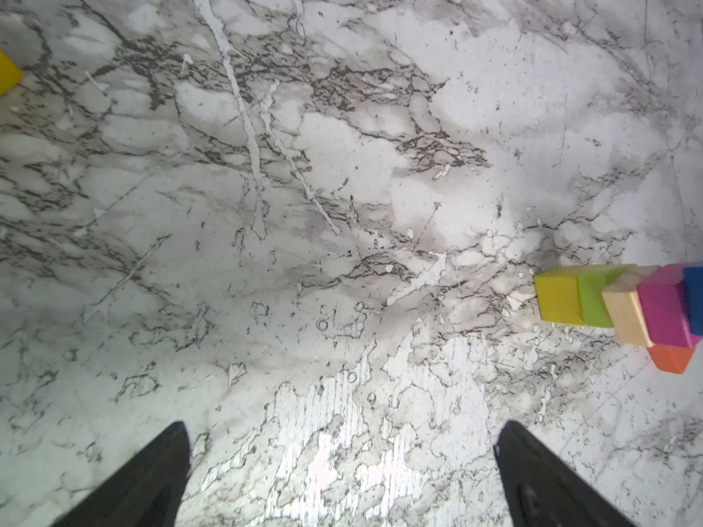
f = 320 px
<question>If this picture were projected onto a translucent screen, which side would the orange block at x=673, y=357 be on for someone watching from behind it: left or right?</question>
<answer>Left.</answer>
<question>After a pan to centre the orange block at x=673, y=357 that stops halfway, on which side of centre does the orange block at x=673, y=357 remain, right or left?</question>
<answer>Right.</answer>
